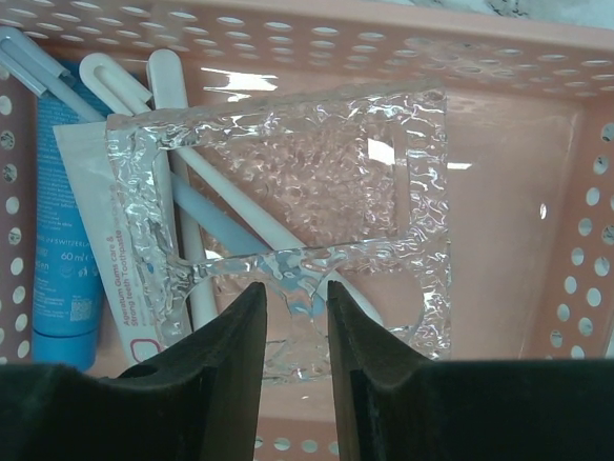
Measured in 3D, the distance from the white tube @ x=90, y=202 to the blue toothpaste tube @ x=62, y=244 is 2.6 cm.
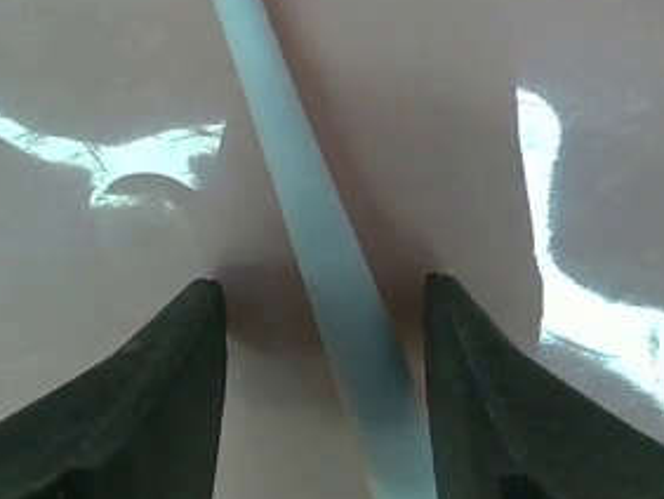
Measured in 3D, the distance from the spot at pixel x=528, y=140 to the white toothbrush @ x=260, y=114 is 4.0 cm.
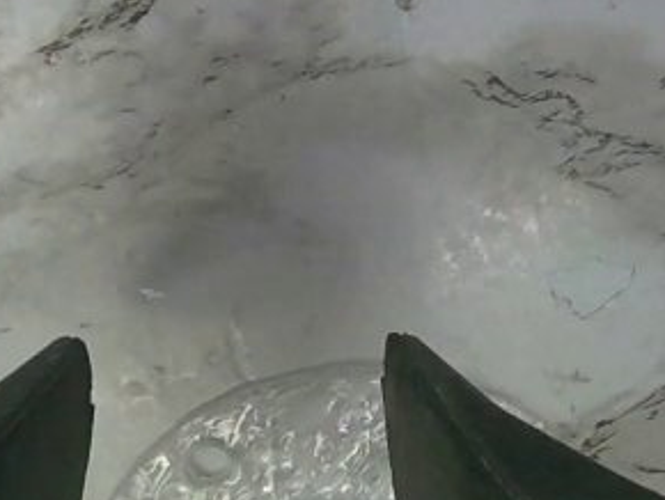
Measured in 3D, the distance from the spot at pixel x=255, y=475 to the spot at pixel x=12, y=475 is 8.6 cm.
